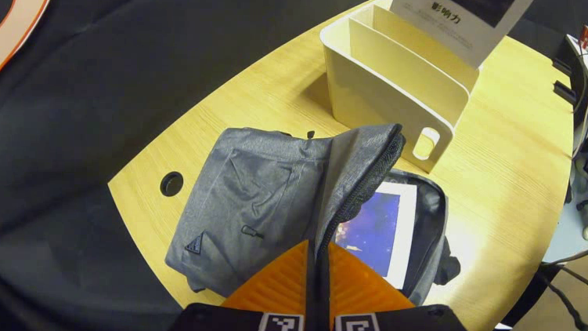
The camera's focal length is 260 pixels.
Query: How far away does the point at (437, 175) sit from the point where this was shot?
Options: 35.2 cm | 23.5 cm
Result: 35.2 cm
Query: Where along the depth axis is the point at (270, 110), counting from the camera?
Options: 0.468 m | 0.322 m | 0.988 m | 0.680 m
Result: 0.468 m
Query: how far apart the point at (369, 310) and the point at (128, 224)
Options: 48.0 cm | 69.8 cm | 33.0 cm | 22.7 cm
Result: 48.0 cm
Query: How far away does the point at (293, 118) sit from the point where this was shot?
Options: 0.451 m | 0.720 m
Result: 0.451 m
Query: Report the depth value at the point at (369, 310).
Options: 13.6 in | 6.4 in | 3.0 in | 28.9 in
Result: 3.0 in
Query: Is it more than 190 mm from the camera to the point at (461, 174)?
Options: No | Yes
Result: Yes
